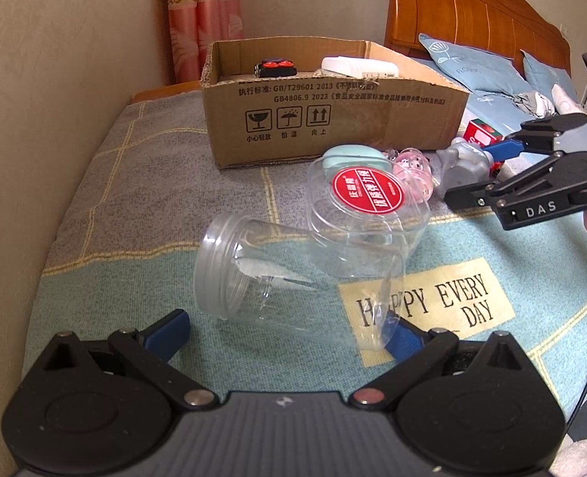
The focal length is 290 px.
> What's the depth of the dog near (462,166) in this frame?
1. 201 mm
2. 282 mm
1
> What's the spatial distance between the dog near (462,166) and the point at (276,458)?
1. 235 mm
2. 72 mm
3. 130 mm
1
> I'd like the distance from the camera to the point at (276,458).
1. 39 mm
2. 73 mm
1
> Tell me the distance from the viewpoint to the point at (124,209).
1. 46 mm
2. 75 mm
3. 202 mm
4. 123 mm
3
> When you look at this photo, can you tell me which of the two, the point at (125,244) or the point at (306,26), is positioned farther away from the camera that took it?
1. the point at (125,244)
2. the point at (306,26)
2
